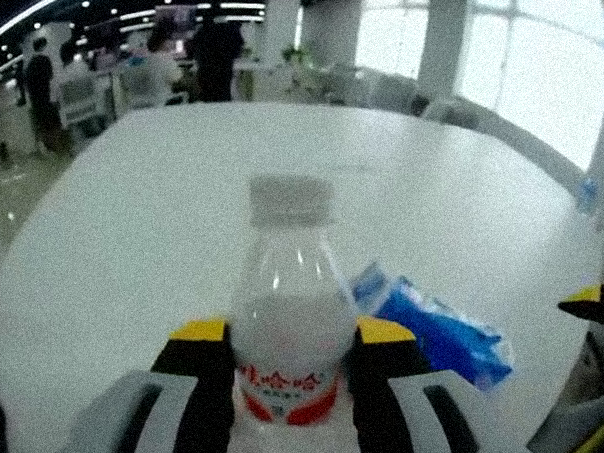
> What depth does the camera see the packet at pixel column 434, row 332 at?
About 6.2 inches
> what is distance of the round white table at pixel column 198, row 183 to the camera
About 15.6 inches
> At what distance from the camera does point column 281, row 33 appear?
About 170.5 inches
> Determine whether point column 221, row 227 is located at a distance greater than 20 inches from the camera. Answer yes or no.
No
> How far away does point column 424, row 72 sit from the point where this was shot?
About 96.6 inches
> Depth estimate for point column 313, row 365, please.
About 3.2 inches
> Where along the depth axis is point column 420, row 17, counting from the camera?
About 84.9 inches
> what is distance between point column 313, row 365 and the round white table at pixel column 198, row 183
About 15.1 inches
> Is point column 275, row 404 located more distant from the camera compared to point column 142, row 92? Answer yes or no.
No
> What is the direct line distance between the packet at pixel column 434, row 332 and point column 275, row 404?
About 5.1 inches
